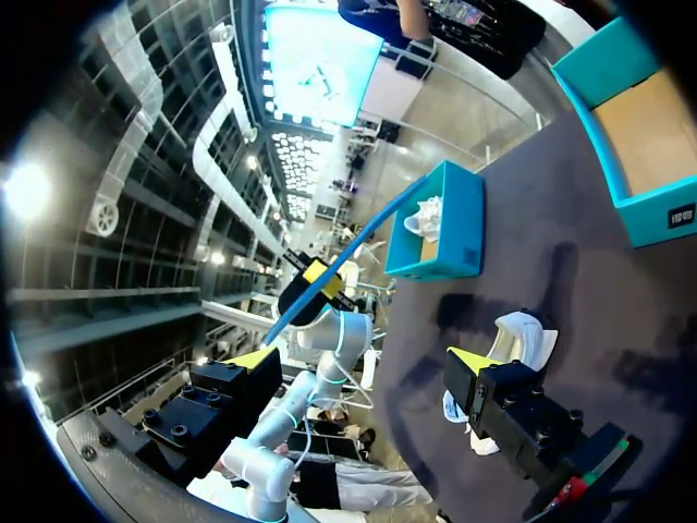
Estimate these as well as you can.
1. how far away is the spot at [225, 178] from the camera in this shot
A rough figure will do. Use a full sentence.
The estimated depth of the spot at [225, 178] from the camera is 4.8 m.
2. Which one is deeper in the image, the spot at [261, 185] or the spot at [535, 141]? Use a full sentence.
Given the spot at [535, 141] and the spot at [261, 185], the farther one from the lens is the spot at [261, 185].
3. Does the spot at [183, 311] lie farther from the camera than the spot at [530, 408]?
Yep
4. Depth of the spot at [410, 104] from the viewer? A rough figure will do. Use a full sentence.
The spot at [410, 104] has a depth from the camera of 4.6 m.
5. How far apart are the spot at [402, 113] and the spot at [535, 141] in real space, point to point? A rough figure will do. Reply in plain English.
Straight-line distance, the spot at [402, 113] to the spot at [535, 141]: 5.8 m.
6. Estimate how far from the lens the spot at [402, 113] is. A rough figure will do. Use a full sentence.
Seen from the camera, the spot at [402, 113] lies at a depth of 4.9 m.
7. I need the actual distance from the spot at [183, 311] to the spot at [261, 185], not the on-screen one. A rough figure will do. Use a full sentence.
Measured point to point, the spot at [183, 311] and the spot at [261, 185] are 4.6 m apart.
